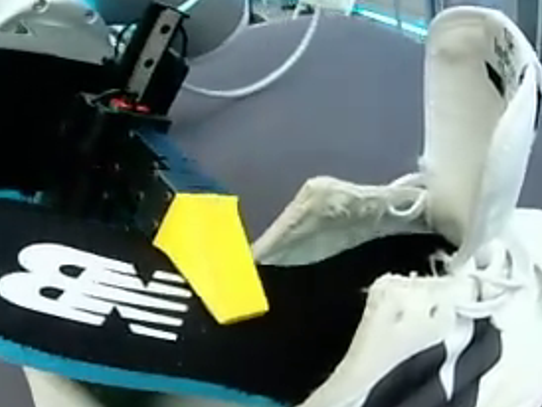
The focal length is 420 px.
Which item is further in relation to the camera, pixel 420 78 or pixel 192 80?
pixel 192 80

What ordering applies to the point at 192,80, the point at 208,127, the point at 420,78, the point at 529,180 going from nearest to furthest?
the point at 529,180 < the point at 208,127 < the point at 420,78 < the point at 192,80

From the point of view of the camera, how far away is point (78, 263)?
0.330ft

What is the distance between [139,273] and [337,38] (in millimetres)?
731

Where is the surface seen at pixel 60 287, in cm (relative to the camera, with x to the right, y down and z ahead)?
(-5.0, 1.9, 9.0)

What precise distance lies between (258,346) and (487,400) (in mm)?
106

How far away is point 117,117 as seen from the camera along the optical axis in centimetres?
14.7

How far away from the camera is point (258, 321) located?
0.122m

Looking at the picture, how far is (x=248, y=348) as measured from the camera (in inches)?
4.36

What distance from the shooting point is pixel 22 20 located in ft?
0.631

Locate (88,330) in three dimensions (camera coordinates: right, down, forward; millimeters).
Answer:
(-41, 28, 84)

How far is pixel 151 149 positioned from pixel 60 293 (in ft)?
0.213

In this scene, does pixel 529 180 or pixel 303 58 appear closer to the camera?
pixel 529 180

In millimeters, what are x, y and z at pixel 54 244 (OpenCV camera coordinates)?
(-58, 10, 102)

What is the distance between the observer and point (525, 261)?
155 mm

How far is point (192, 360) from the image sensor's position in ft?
0.318

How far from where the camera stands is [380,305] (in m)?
0.107

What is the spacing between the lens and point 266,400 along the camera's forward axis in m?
0.101

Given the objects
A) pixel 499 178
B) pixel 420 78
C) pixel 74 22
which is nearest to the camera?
pixel 499 178

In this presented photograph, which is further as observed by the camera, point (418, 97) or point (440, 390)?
point (418, 97)

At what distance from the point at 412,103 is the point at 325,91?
0.366 ft

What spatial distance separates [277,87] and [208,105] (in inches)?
3.78

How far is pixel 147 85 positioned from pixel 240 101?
1.259 ft
